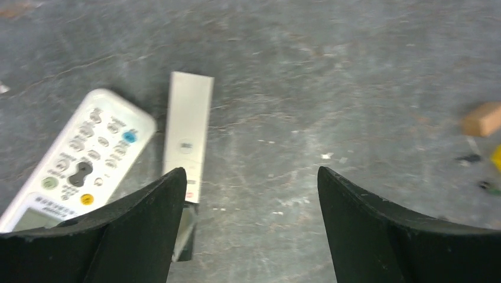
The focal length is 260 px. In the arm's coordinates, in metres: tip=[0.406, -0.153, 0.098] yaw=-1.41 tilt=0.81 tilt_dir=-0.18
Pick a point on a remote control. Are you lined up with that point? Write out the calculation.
Remote control: pixel (109, 131)
Where the gripper would land, going straight down: (220, 151)
Offset right in the picture ≈ -0.083 m
Offset up in the picture ≈ 0.023 m
Picture right, in the arm's axes = (cos(yaw), sin(yaw)) = (cos(-1.41), sin(-1.41)) = (0.160, -0.987)
Picture up, in the arm's axes = (-sin(yaw), cos(yaw)) = (0.987, 0.160)
Move = offset right * picture right + offset up * picture up = -0.083 * (0.160, -0.987) + 0.023 * (0.987, 0.160) = (0.009, 0.086) m
Goal = tip + move = (0.406, -0.153) + (0.009, 0.086) = (0.415, -0.067) m
Distance to move = sqrt(0.009^2 + 0.086^2) = 0.086 m
Lined up (within 0.02 m)? 0.086 >= 0.02, so no
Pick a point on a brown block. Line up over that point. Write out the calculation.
Brown block: pixel (482, 120)
Where the gripper would land, going straight down: (220, 151)
Offset right in the picture ≈ 0.315 m
Offset up in the picture ≈ 0.023 m
Picture right, in the arm's axes = (cos(yaw), sin(yaw)) = (cos(-1.41), sin(-1.41)) = (0.160, -0.987)
Picture up, in the arm's axes = (-sin(yaw), cos(yaw)) = (0.987, 0.160)
Move = offset right * picture right + offset up * picture up = 0.315 * (0.160, -0.987) + 0.023 * (0.987, 0.160) = (0.073, -0.307) m
Goal = tip + move = (0.406, -0.153) + (0.073, -0.307) = (0.479, -0.460) m
Distance to move = sqrt(0.073^2 + (-0.307)^2) = 0.316 m
Lined up to begin with (within 0.02 m)? 0.316 >= 0.02, so no
